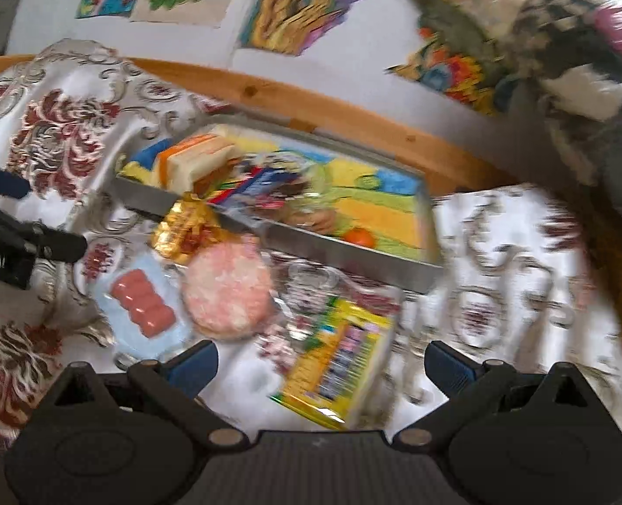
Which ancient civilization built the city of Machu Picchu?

Machu Picchu was built by the Inca civilization.

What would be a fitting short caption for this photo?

Gripper facing assorted packaged items

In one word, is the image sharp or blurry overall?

Blurry

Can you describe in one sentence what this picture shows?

A black two-fingered gripper faces a patterned cloth holding a yellow packet, a round pink item, a gold-wrapped item and a tray of assorted things, with colourful pictures on the wall behind.

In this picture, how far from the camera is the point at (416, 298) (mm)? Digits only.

286

